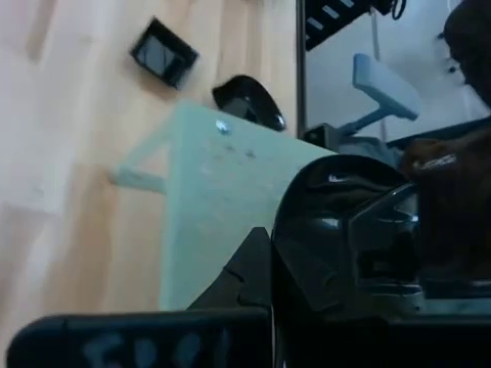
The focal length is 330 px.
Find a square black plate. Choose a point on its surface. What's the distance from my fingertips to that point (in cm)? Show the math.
Where the fingertips would meet: pixel (274, 244), depth ≈ 11.0 cm
Square black plate: pixel (162, 52), depth ≈ 35.3 cm
Ahead = object depth − fingertip depth = 35.3 − 11.0 = 24.3 cm
Right of the fingertips ≈ -9.7 cm
Down from the fingertips ≈ -16.3 cm
Straight-line distance = √(ahead² + right² + down²) = √(24.3² + (-9.7)² + (-16.3)²) = 30.8 cm
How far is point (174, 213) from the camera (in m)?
0.169
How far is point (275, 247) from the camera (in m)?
0.090
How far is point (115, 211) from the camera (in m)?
0.299
